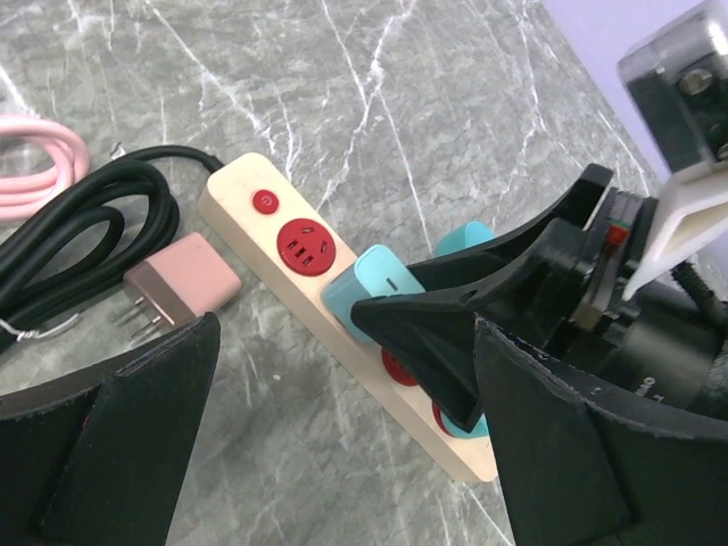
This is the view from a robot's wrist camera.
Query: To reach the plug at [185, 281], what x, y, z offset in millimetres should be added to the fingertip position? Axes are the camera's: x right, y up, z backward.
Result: [-83, 15, -76]
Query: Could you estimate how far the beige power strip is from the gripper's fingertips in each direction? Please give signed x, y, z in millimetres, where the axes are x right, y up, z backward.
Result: [-58, 48, -101]
